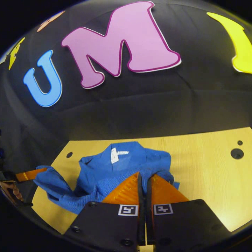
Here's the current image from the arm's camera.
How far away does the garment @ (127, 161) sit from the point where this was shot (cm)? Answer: Approx. 41.1 cm.
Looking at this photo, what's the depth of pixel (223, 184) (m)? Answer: Approx. 0.183 m.
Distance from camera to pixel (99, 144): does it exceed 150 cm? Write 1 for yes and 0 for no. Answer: 0
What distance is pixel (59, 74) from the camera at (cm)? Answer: Approx. 36.2 cm.
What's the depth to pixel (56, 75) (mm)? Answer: Approx. 368 mm.
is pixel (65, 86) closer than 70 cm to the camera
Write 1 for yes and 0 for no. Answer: 1
